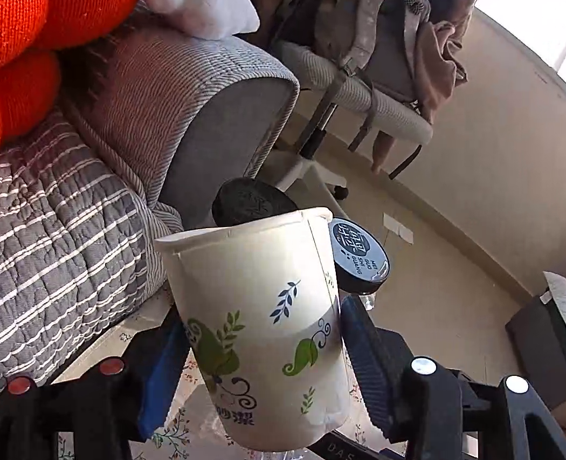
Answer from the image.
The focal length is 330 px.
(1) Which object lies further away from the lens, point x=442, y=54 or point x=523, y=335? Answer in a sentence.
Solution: My answer is point x=523, y=335.
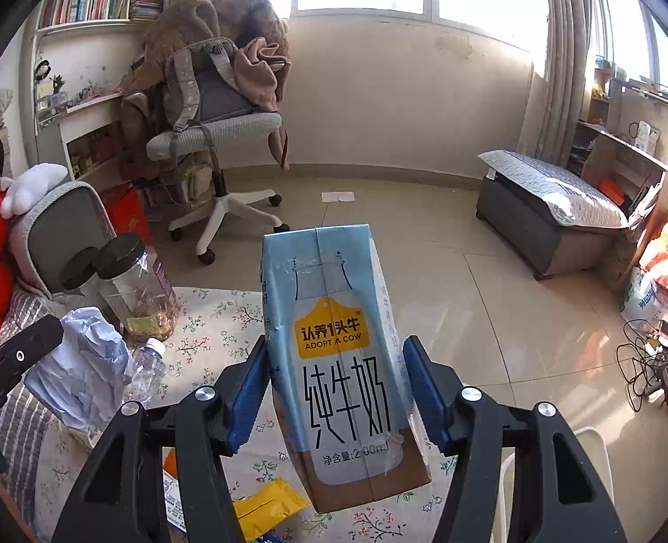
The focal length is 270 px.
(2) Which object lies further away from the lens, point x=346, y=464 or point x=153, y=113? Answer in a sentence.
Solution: My answer is point x=153, y=113.
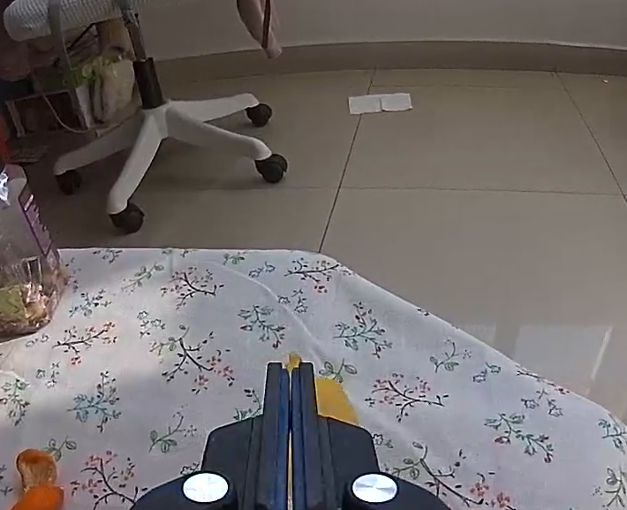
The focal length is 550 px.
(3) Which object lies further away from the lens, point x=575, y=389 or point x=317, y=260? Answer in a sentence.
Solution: My answer is point x=575, y=389.
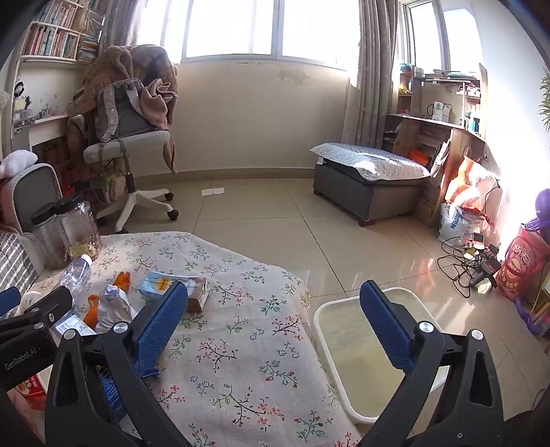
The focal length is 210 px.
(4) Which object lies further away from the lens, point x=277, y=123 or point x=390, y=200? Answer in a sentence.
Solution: My answer is point x=277, y=123.
